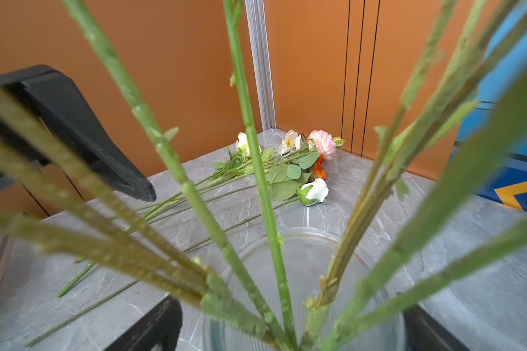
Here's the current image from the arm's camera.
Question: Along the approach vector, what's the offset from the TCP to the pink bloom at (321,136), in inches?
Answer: 14.7 in.

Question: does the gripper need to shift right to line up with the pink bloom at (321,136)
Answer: Yes.

